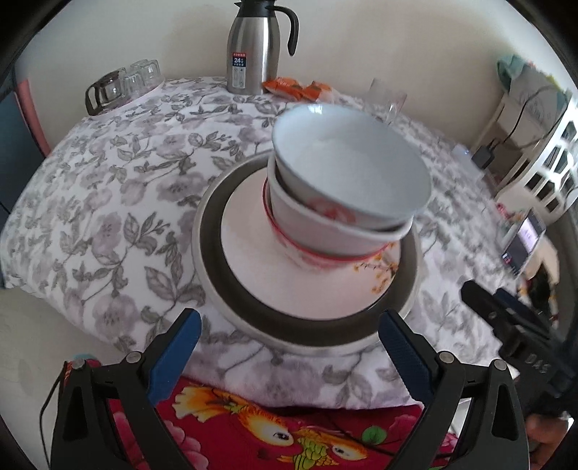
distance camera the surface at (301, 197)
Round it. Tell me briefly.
The scene depth at the surface at (301, 197) is 5 inches.
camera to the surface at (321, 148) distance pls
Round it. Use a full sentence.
Looking through the camera, the surface at (321, 148) is about 6 inches away.
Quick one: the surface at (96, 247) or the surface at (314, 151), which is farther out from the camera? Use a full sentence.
Seen from the camera, of the surface at (314, 151) and the surface at (96, 247) the further one is the surface at (96, 247).
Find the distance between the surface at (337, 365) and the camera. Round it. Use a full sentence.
The z-distance from the camera to the surface at (337, 365) is 8 inches.
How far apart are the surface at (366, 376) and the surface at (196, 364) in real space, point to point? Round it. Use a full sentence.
A straight line from the surface at (366, 376) to the surface at (196, 364) would be 7 inches long.
